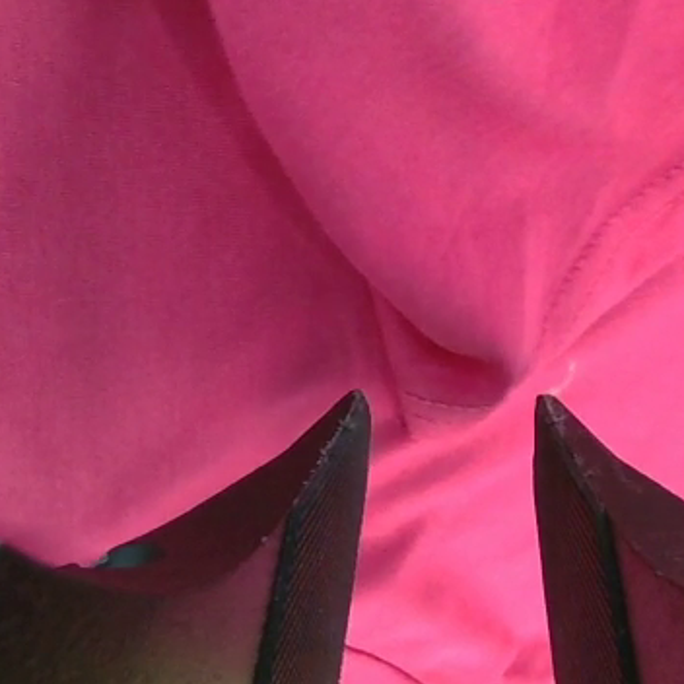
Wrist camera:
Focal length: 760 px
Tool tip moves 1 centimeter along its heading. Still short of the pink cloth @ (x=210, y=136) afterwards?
yes

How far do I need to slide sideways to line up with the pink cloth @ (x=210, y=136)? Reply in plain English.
Roughly 3.9 centimeters to the left for the pink cloth @ (x=210, y=136).

